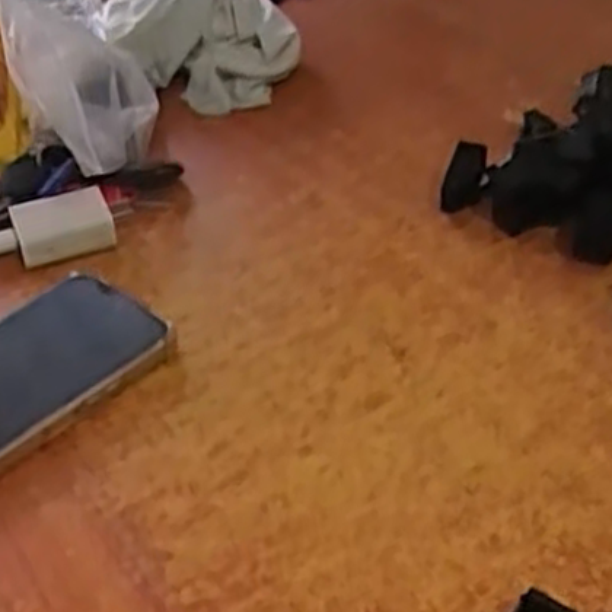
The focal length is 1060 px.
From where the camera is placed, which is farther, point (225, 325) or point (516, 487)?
point (225, 325)

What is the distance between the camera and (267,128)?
27.40 inches

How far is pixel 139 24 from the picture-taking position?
71.8 centimetres

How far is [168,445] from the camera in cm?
47.3

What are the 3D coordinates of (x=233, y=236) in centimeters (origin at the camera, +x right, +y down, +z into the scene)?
(-4.0, -3.9, 59.4)

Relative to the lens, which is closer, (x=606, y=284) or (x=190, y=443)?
(x=190, y=443)

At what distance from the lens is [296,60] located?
73.2cm

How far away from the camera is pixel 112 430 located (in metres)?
0.482

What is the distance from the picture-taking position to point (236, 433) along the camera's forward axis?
480mm

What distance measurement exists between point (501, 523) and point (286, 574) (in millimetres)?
89

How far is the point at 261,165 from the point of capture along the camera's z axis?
0.665 m

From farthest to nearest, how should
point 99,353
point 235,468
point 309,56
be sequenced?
point 309,56 → point 99,353 → point 235,468

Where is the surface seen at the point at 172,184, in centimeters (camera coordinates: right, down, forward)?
(-8.1, -7.4, 63.8)

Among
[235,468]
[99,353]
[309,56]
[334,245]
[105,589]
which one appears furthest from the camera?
[309,56]

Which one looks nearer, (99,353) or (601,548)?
(601,548)

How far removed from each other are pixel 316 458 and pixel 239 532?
53 mm

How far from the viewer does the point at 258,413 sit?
0.490 m

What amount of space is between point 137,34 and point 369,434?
364 mm

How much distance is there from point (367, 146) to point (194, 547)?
320 millimetres

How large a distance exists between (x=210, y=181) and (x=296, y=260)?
0.352ft

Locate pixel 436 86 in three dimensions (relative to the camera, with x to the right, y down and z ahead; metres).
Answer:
(0.087, -0.148, 0.720)

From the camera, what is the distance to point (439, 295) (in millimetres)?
551

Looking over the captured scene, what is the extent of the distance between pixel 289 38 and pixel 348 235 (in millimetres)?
200
